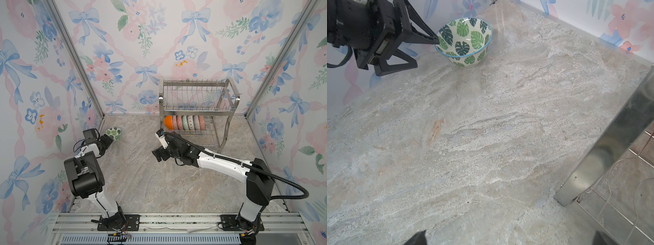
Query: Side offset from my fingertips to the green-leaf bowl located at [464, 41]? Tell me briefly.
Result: About 10.4 cm to the left.
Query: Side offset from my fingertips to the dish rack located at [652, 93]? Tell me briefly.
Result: About 8.8 cm to the right.
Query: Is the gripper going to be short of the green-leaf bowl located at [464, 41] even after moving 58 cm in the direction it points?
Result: no
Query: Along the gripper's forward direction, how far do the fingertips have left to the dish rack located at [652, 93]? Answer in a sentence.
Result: It's 4.4 cm.
